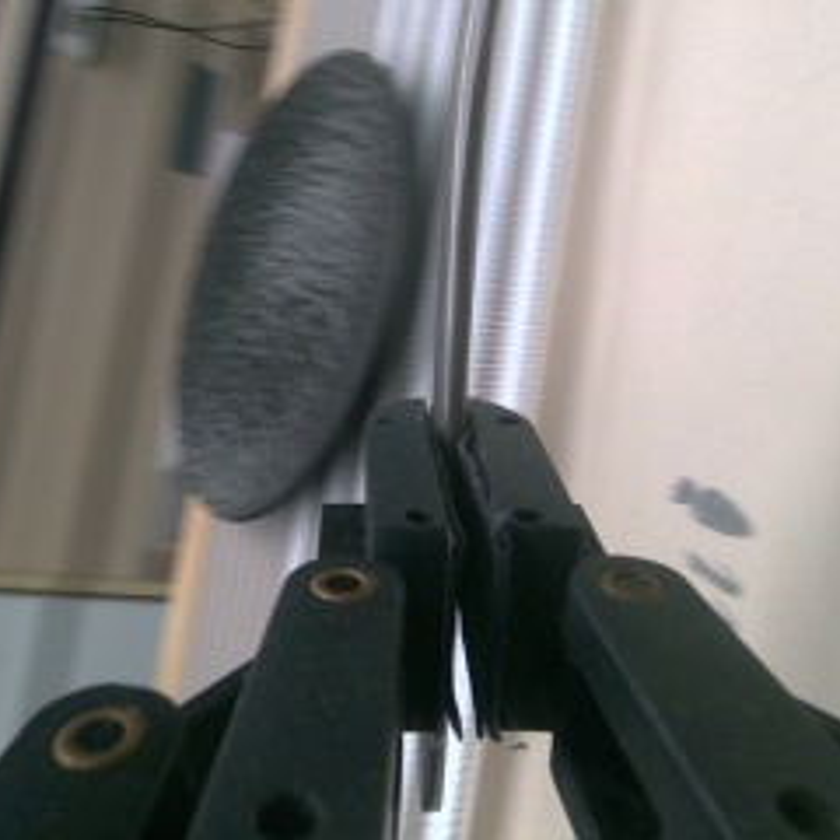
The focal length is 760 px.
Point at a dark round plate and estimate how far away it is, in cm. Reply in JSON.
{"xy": [295, 281], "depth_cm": 34.6}
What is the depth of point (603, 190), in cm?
20.6
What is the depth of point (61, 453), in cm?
134.3
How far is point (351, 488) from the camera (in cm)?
29.0
